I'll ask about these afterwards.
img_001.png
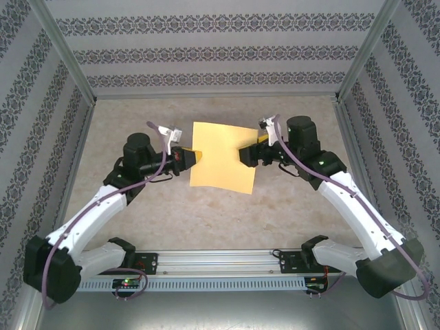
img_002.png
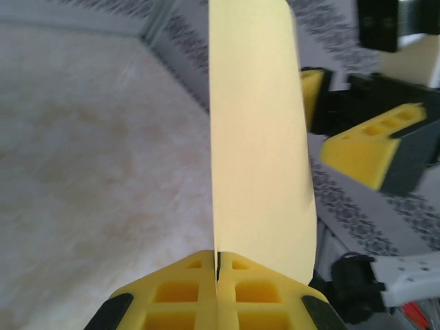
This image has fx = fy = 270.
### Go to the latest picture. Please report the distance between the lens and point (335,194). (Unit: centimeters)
73.3 centimeters.

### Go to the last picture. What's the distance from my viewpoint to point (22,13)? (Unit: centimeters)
51.5 centimeters.

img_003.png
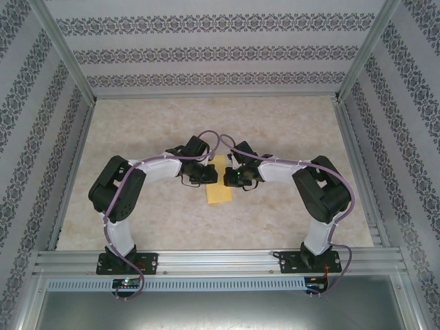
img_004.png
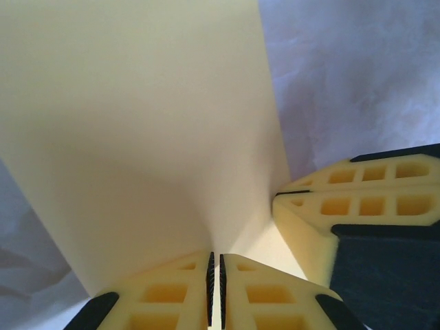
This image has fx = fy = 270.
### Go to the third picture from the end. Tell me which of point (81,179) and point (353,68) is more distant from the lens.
Point (353,68).

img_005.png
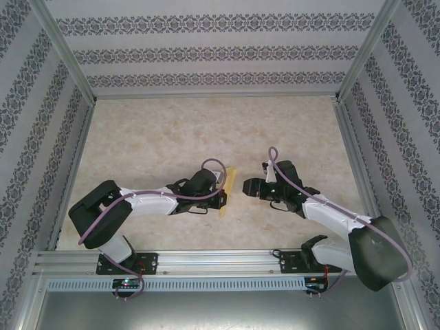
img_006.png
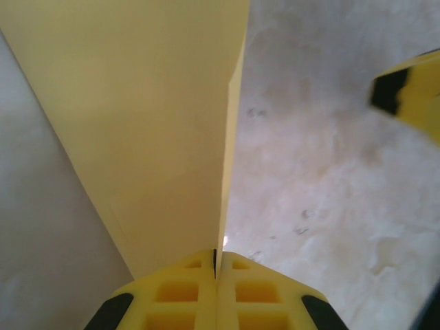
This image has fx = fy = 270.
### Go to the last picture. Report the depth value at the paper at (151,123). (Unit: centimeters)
11.8 centimeters.

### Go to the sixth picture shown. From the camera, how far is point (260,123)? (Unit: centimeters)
15.2 centimeters.

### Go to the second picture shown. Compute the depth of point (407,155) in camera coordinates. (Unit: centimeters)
15.6 centimeters.

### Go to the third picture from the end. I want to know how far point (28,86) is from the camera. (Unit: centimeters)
7.0 centimeters.

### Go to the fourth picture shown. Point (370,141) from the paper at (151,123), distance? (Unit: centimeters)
12.7 centimeters.

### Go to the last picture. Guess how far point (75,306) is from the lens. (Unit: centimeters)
9.9 centimeters.

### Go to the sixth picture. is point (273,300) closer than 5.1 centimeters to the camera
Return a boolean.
False

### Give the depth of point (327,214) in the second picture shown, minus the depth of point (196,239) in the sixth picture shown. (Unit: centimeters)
64.0 centimeters.

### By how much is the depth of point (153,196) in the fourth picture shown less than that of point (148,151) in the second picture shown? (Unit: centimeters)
41.0 centimeters.

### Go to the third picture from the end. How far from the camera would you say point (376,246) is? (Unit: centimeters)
7.7 centimeters.

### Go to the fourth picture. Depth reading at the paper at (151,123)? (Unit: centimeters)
8.9 centimeters.

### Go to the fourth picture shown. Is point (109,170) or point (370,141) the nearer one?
Point (109,170).

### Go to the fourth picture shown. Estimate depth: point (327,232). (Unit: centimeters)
8.7 centimeters.

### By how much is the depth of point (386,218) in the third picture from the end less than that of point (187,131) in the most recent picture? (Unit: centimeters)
4.3 centimeters.

